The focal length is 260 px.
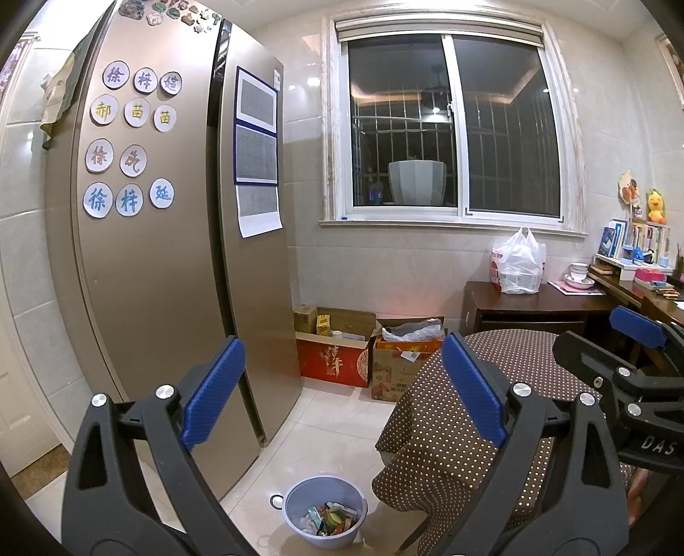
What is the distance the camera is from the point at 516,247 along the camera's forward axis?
108.7 centimetres

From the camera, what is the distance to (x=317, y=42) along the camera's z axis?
1.30m

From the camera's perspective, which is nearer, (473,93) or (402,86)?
(473,93)

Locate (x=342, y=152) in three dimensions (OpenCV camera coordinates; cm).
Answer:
(-1.3, -67.8, 151.1)

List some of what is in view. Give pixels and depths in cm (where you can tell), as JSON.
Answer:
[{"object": "tall gold fridge", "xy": [171, 257], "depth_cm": 58.1}, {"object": "pale blue plastic basin", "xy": [302, 501]}]

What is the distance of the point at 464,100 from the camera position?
1236 mm

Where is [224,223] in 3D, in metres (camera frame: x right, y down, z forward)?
(-0.382, -0.126, 0.773)

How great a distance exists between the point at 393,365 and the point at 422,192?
1.02m

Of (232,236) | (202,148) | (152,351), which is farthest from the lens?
(232,236)

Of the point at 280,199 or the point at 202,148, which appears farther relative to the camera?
the point at 280,199

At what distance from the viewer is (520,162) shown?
48.23 inches

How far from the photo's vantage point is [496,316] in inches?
37.48

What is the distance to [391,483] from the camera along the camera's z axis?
346mm

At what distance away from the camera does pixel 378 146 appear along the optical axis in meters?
1.53

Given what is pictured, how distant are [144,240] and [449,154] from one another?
1.56 metres

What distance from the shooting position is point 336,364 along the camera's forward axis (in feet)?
4.83

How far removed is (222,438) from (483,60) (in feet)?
7.72

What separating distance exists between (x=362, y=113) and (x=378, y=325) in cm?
133.2
